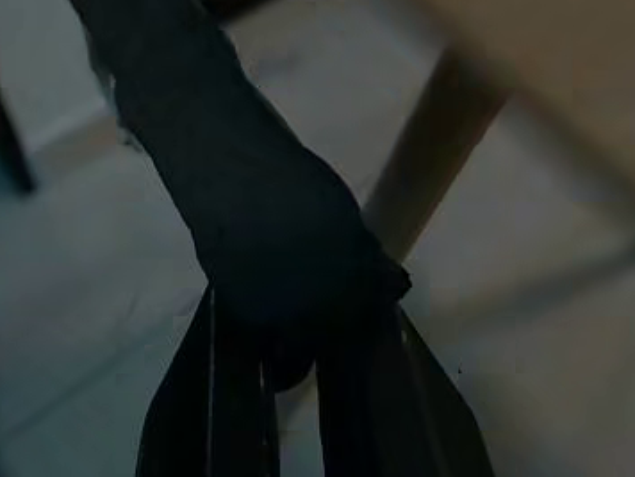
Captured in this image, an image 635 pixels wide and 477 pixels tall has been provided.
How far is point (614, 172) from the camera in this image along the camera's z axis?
0.676 ft

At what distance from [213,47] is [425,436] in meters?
0.06

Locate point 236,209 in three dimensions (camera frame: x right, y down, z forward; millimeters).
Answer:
(-10, -3, 86)

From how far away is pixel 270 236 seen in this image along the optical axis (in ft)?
0.28

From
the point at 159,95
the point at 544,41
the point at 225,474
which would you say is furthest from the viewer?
the point at 544,41

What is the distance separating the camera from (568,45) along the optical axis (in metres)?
0.25

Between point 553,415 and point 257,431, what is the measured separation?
96.2 centimetres

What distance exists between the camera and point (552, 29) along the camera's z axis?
0.26 meters

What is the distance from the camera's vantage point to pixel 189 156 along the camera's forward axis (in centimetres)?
9.2

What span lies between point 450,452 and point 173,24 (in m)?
0.07

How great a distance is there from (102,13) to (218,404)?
6.9 cm

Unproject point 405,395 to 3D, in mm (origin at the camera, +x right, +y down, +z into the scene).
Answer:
(9, 16, 77)

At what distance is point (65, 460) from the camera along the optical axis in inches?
34.32

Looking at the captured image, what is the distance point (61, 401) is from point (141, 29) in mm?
881

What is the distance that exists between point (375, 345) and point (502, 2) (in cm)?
21.7

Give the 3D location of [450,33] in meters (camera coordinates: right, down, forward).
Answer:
(0.046, -0.072, 0.253)

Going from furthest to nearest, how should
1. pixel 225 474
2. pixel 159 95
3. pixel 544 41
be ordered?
pixel 544 41 > pixel 159 95 > pixel 225 474

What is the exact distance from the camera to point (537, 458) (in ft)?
3.04

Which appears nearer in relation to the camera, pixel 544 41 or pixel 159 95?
pixel 159 95

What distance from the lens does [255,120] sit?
9.4cm

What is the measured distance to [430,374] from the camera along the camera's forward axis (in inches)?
3.21

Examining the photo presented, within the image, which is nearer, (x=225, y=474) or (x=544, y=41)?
(x=225, y=474)
